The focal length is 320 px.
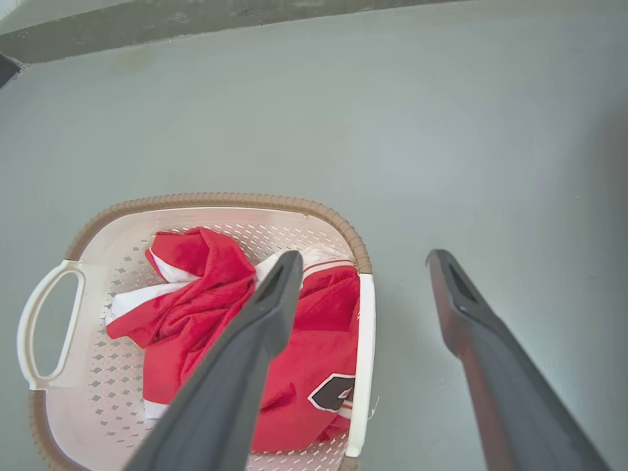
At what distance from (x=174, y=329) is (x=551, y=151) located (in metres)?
0.434

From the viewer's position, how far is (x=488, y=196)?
0.328m

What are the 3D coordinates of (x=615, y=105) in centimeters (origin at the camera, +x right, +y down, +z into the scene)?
(33.7, -14.6, 30.9)

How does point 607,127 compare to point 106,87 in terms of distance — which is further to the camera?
point 106,87

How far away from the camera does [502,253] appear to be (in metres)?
0.307

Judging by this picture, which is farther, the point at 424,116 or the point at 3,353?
the point at 3,353

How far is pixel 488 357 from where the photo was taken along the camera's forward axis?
2.57 inches

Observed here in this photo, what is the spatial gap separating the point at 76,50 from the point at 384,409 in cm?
82.2

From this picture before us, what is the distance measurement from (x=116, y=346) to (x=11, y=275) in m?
0.339

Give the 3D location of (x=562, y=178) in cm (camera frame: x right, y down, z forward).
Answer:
(26.4, -6.1, 30.8)

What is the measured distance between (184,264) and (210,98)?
29.6cm

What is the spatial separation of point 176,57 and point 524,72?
1.768ft

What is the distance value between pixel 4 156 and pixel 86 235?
1.664 feet

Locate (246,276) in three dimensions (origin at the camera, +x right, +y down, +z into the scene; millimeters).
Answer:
(-68, 42, 338)

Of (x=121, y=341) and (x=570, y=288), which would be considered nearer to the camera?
(x=570, y=288)

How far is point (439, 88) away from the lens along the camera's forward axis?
38.5 cm

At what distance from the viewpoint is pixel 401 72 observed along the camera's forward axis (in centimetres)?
40.9

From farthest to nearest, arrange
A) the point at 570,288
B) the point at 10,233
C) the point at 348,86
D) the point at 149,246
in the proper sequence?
1. the point at 10,233
2. the point at 348,86
3. the point at 149,246
4. the point at 570,288

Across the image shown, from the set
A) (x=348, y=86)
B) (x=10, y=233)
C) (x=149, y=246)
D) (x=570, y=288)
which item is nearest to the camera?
(x=570, y=288)

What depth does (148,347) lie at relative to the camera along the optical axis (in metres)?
0.329

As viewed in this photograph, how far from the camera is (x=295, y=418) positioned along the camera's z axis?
0.827ft

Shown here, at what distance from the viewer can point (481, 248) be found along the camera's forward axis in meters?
0.315

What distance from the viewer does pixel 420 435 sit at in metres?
0.288
